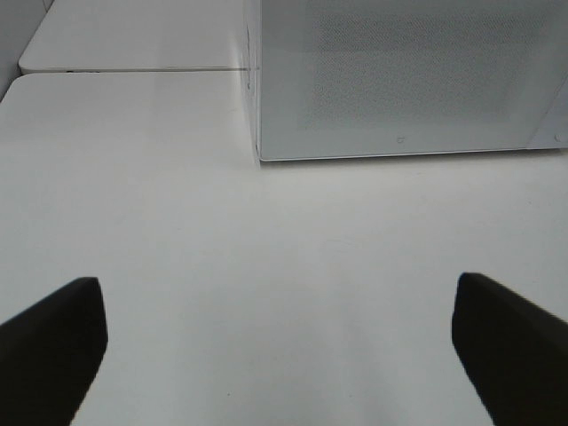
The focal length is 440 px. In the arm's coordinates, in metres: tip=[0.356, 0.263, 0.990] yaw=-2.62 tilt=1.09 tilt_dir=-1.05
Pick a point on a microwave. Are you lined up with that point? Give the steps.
Microwave: at (348, 77)
Going straight down, the gripper lands: below the image
Error right in the image ≈ 0.074 m
Error up in the image ≈ 0.336 m
Image right, in the arm's axes = (cos(yaw), sin(yaw)) = (cos(-2.62), sin(-2.62)) = (-0.867, -0.498)
Image up, in the arm's axes = (-sin(yaw), cos(yaw)) = (0.498, -0.867)
Move = error right × image right + error up × image up = 0.074 × (-0.867, -0.498) + 0.336 × (0.498, -0.867) = (0.103, -0.328) m
Target = tip + move = (0.356, 0.263) + (0.103, -0.328) = (0.459, -0.065) m
Length of the move = √(0.103² + (-0.328)²) = 0.344 m
Lined up (within 0.02 m)? 0.344 ≥ 0.02, so no
